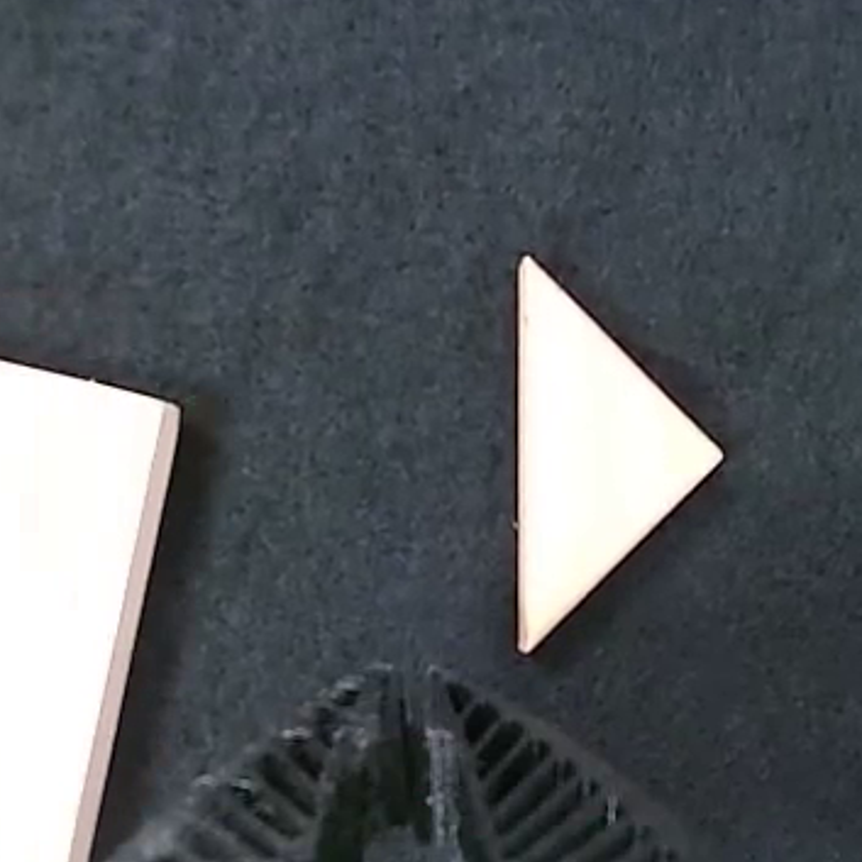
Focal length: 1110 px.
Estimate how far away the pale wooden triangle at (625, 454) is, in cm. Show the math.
True size ≈ 2.6 cm
Opposite edges: (516, 454), (721, 454)
Apparent size = 721 - 516 = 205 px
Depth = focal length * true size / apparent size = 1110 * 2.6 / 205 = 14.1 cm
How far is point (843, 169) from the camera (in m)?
0.15
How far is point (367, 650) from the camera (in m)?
0.14
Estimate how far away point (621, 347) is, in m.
0.14
